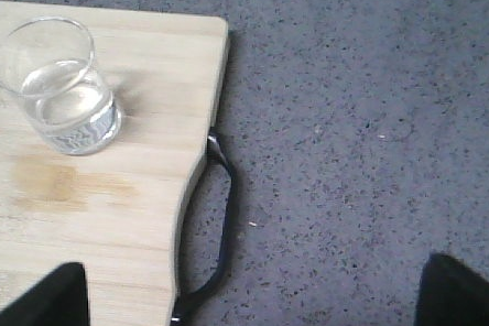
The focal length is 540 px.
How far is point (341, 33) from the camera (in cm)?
36.1
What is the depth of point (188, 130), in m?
0.303
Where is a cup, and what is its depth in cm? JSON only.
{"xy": [26, 74], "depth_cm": 26.7}
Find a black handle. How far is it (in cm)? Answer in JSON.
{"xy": [187, 302], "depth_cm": 25.7}
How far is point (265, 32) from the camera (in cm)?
36.4
